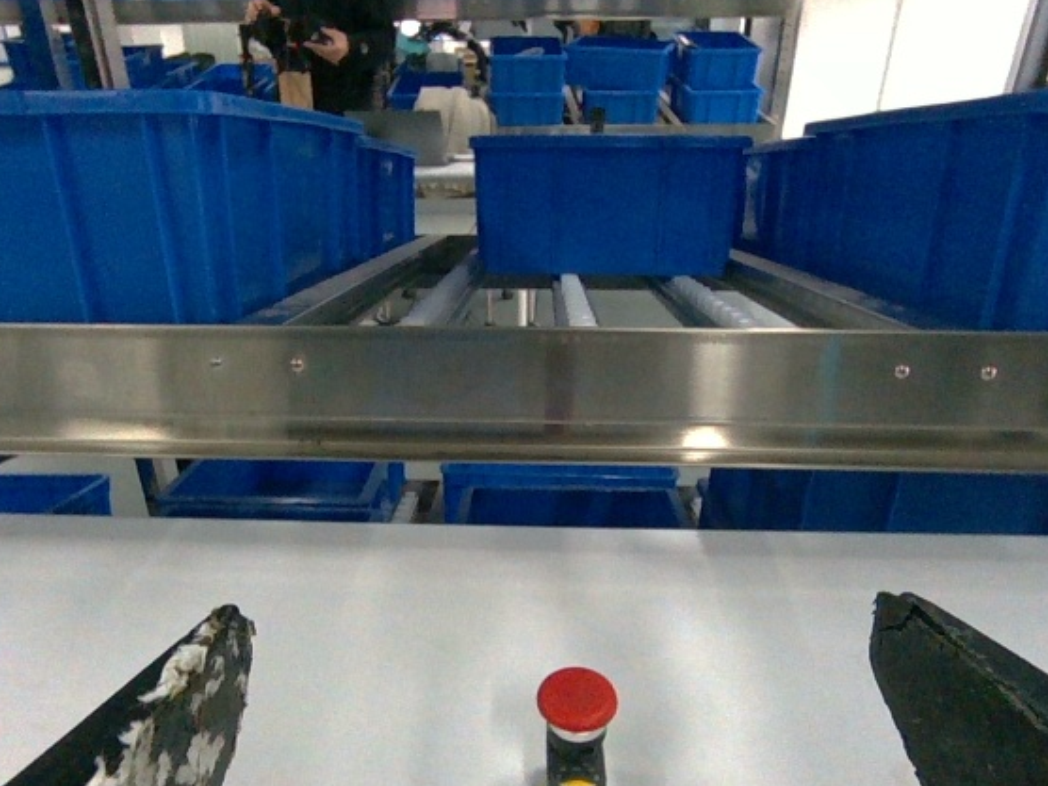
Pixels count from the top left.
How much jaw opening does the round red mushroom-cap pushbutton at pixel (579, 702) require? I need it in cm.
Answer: 3.7
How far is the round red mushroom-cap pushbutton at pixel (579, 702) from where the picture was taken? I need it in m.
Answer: 0.361
